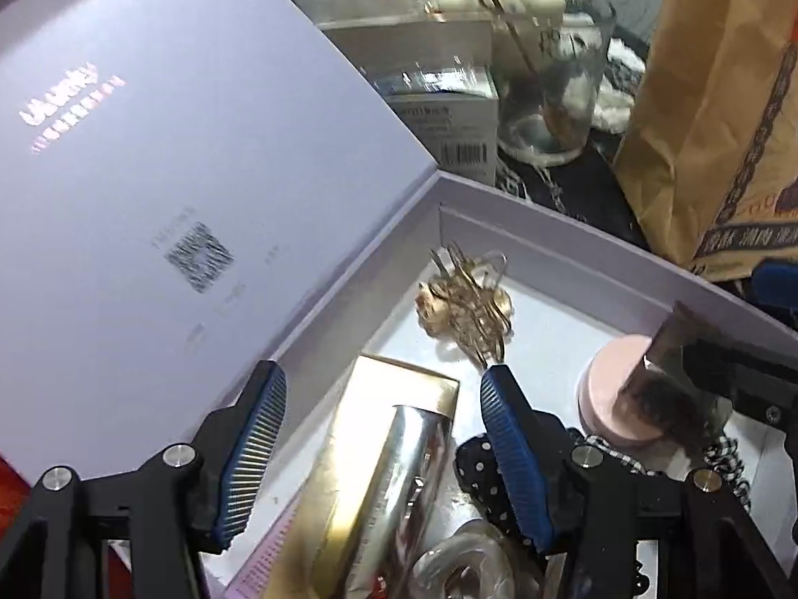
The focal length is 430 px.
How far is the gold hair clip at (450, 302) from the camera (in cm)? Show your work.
True size ≈ 4.6 cm
Edges: (417, 295), (511, 315)
Size in the image = sqrt((511 - 417)^2 + (315 - 295)^2) = 96 px
Depth = focal length * true size / size in the image = 430 * 4.6 / 96 = 20.6 cm
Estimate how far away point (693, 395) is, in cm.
12.3
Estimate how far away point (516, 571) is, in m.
0.121
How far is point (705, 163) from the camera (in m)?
0.155
